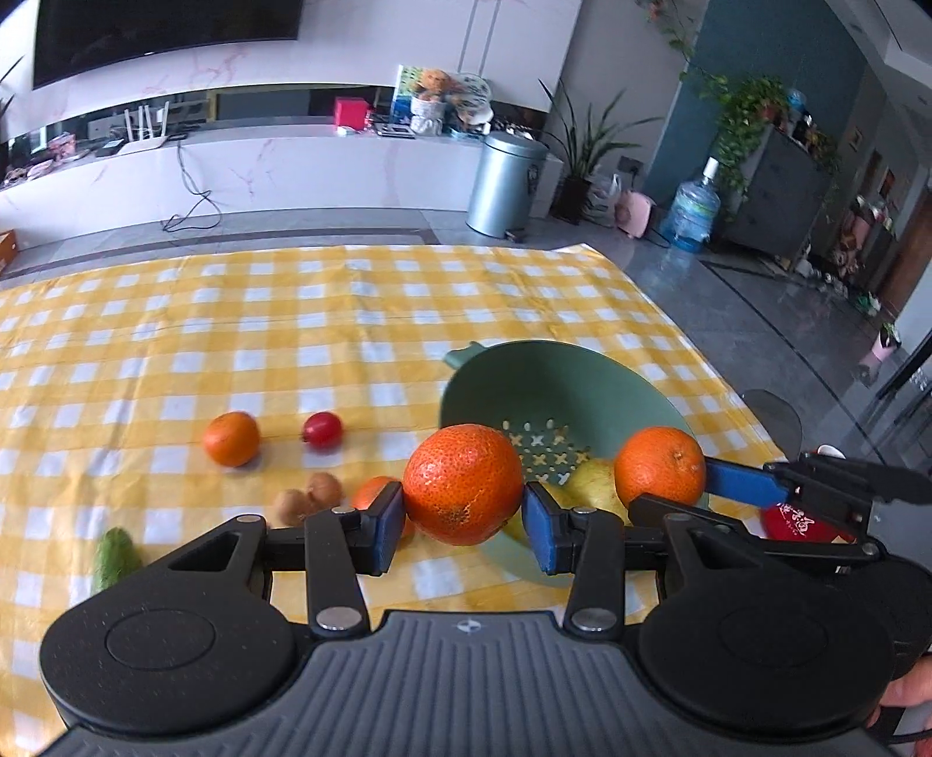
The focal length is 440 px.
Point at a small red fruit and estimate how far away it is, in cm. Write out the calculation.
Location: (322, 428)
Edge pixels: (322, 411), (322, 451)
Span in the image = 451 - 411 = 40 px
True span ≈ 3.0 cm
Distance = focal length * true span / span in the image = 440 * 3.0 / 40 = 33.0 cm
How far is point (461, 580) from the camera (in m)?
0.271
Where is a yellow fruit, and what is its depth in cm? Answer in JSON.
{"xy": [595, 491], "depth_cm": 28.0}
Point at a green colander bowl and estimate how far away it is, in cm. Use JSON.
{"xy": [559, 373], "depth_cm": 35.8}
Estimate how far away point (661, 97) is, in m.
1.836
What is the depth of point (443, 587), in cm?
26.4
